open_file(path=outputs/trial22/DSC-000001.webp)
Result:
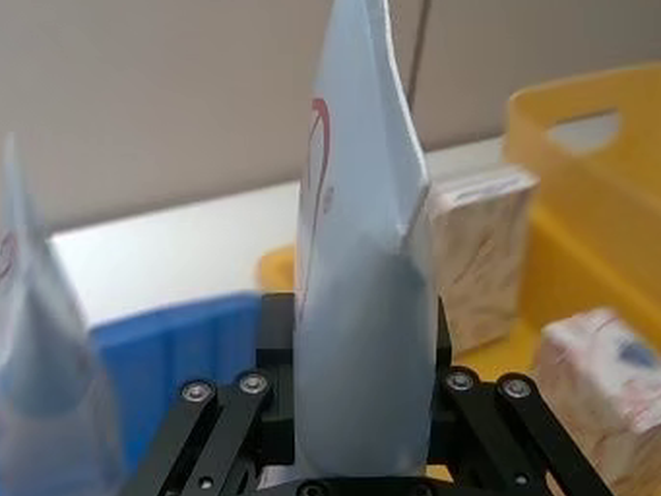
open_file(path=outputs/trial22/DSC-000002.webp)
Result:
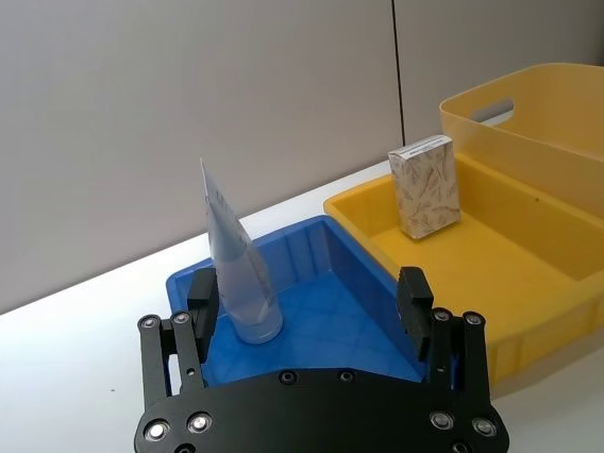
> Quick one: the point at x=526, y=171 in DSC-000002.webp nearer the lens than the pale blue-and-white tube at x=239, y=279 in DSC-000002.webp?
nope
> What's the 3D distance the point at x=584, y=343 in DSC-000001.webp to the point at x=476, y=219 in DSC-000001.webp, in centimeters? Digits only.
10.1
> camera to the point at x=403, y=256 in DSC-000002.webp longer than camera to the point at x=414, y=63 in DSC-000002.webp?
nope
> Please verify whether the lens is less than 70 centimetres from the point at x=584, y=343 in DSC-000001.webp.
yep
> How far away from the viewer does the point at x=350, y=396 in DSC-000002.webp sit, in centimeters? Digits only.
11.0
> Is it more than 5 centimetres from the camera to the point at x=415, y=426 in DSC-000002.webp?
yep
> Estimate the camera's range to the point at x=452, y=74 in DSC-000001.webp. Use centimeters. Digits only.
62.5
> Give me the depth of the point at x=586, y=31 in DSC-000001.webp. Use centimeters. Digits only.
67.4
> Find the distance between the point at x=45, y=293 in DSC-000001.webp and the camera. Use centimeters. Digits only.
23.6
